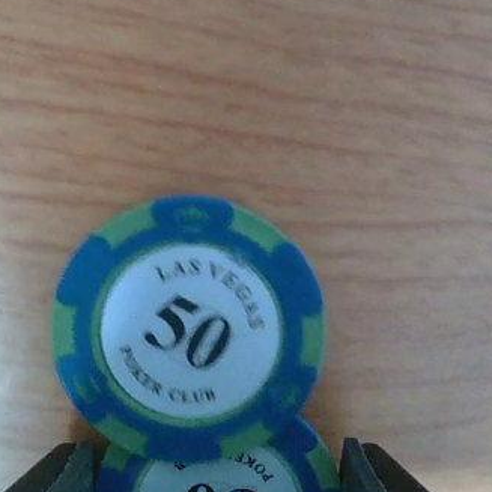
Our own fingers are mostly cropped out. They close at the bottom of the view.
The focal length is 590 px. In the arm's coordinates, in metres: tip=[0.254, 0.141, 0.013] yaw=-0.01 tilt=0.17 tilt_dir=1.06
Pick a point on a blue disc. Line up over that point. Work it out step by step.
Blue disc: pixel (190, 327)
Going straight down, the gripper lands at: (216, 474)
Error right in the picture: about -0.004 m
Error up in the picture: about 0.028 m
Picture right, in the arm's axes = (cos(yaw), sin(yaw)) = (cos(-0.01), sin(-0.01)) = (1.000, -0.010)
Picture up, in the arm's axes = (-sin(yaw), cos(yaw)) = (0.010, 1.000)
Move = error right * picture right + error up * picture up = -0.004 * (1.000, -0.010) + 0.028 * (0.010, 1.000) = (-0.004, 0.028) m
New position = tip + move = (0.254, 0.141) + (-0.004, 0.028) = (0.250, 0.169) m
Distance to move = sqrt((-0.004)^2 + 0.028^2) = 0.028 m
Lined up before moving (within 0.02 m)? 0.028 >= 0.02, so no
